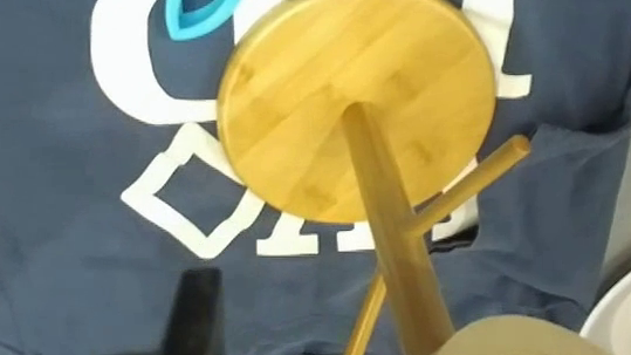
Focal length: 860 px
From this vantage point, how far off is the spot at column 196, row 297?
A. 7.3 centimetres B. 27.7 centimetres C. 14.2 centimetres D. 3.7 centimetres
C
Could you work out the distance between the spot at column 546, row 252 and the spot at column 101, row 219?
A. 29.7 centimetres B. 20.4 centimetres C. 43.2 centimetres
A
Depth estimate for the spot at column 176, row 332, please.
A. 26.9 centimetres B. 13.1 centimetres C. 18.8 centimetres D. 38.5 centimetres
B
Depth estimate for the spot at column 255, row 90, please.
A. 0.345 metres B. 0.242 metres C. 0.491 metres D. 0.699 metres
C
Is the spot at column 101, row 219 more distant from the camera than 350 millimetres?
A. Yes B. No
A
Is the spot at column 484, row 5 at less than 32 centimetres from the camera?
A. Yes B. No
B
